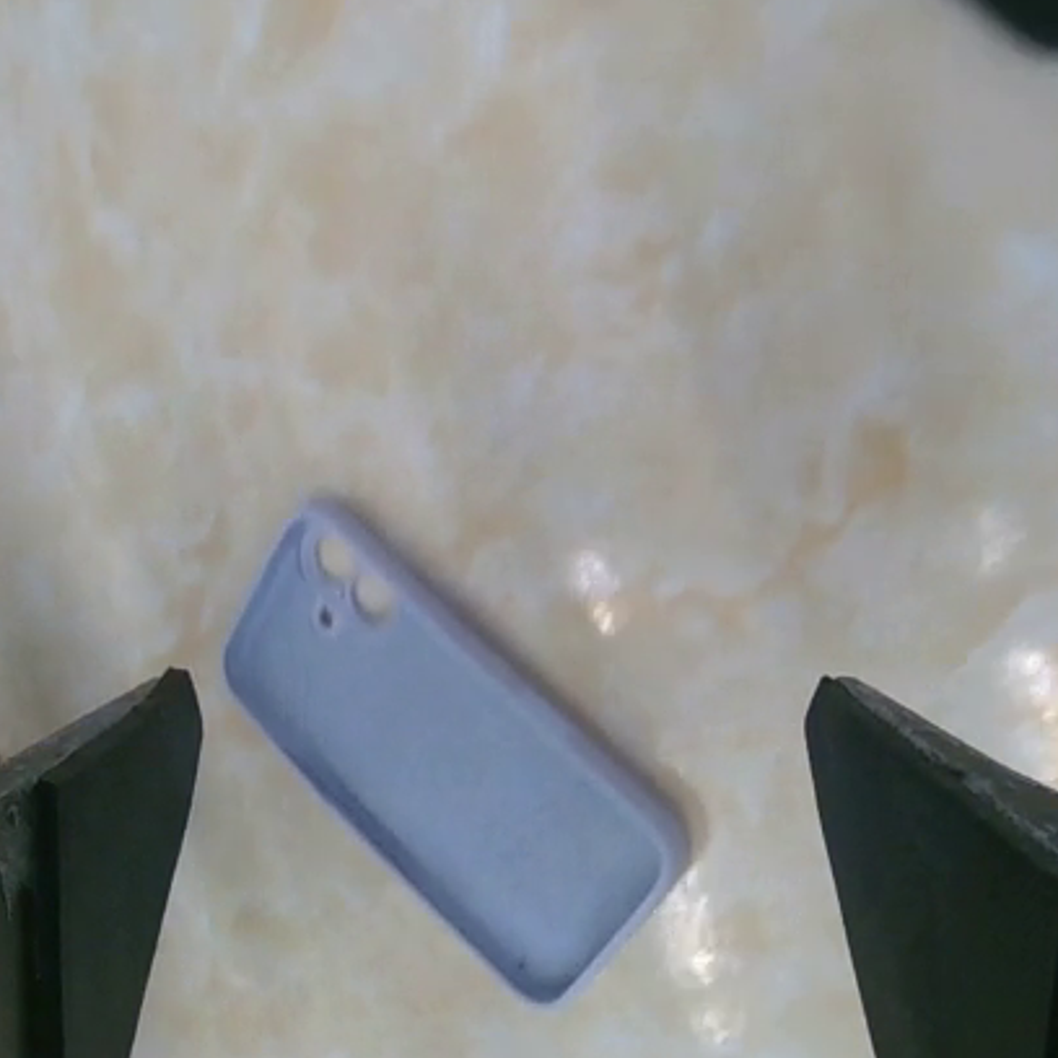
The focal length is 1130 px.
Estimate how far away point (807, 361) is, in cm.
26.1
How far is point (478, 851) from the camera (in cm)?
32.9
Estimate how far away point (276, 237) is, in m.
0.335
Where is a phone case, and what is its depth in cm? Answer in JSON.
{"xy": [465, 774], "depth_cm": 32.7}
